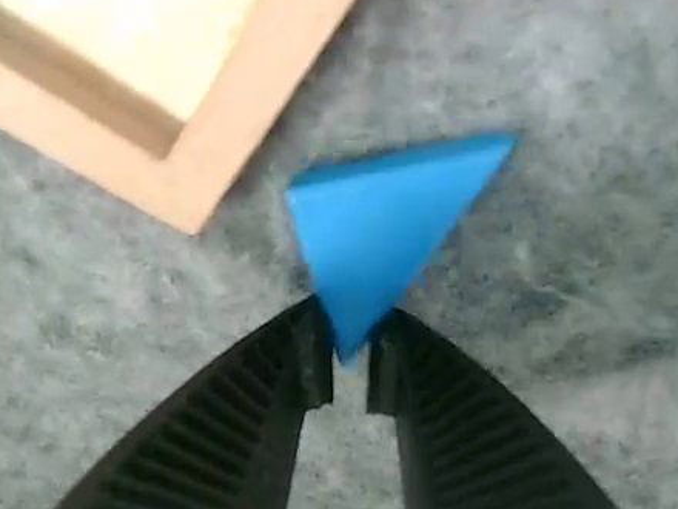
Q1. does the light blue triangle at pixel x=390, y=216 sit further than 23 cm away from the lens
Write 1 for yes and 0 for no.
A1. 0

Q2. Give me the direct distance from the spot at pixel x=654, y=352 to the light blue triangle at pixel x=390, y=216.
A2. 5.5 cm

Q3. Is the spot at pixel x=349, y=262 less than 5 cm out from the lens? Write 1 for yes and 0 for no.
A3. 0

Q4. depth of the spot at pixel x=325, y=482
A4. 14.8 cm

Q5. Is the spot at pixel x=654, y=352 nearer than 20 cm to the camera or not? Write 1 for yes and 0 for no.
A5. 1

